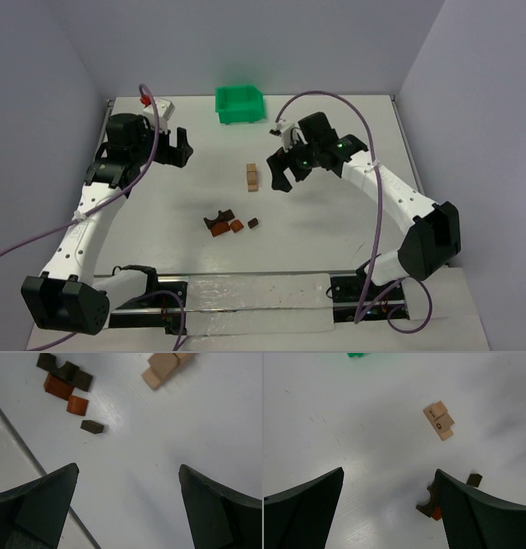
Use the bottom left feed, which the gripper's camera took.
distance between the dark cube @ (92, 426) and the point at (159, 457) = 12.5 cm
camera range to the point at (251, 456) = 27.6 cm
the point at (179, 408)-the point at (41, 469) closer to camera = the point at (179, 408)
